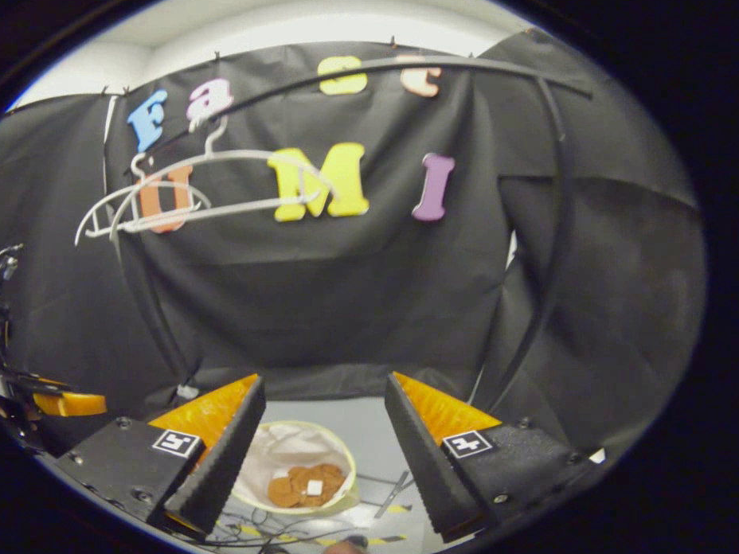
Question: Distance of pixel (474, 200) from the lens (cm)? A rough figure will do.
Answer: ~93 centimeters

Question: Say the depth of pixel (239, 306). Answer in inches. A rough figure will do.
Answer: ~38 inches

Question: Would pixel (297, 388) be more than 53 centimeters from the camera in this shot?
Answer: yes

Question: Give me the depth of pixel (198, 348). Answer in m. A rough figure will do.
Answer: ~0.98 meters

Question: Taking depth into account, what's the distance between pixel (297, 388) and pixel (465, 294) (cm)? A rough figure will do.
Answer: ~104 centimeters

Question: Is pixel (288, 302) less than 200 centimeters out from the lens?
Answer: yes

